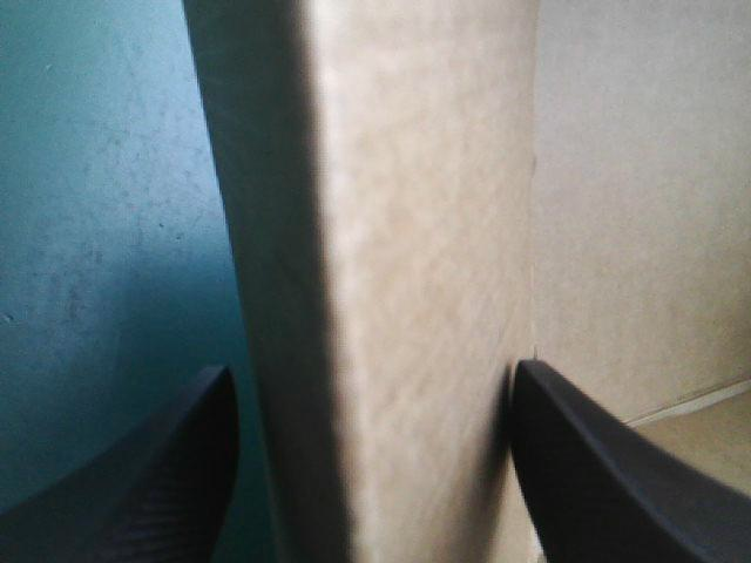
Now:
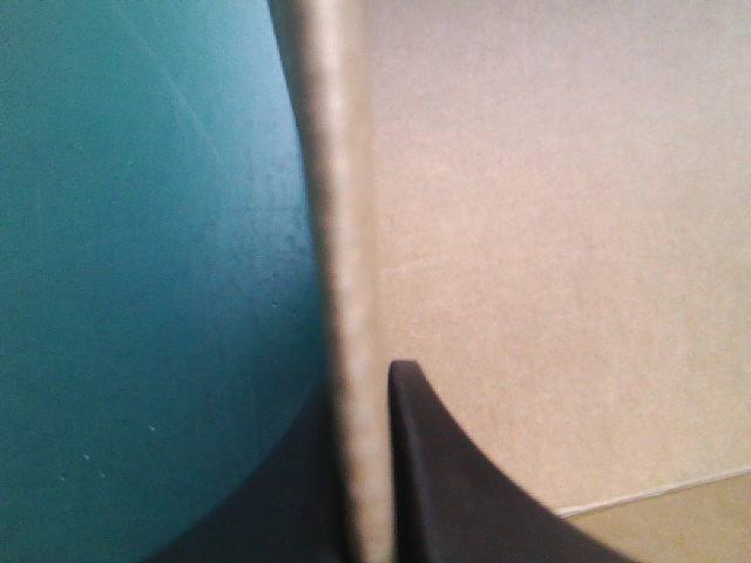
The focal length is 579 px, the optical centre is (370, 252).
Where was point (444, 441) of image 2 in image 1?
on the gripper
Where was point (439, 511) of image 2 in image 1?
on the gripper
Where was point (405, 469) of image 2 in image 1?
on the gripper
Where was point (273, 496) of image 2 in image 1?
on the gripper
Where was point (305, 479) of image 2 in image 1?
on the gripper
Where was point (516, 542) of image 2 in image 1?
on the gripper
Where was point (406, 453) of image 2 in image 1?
on the gripper
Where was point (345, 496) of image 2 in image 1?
on the gripper
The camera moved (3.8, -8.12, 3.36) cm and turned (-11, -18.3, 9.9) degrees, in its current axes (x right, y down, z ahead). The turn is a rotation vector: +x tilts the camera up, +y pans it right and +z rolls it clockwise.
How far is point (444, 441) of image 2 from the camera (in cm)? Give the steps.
Same point in image 1: it moves with the camera, so can't triangulate
Depth by eye ≈ 8.5 cm
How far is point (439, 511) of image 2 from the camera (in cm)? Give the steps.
Same point in image 1: it moves with the camera, so can't triangulate
Depth by eye ≈ 6.8 cm
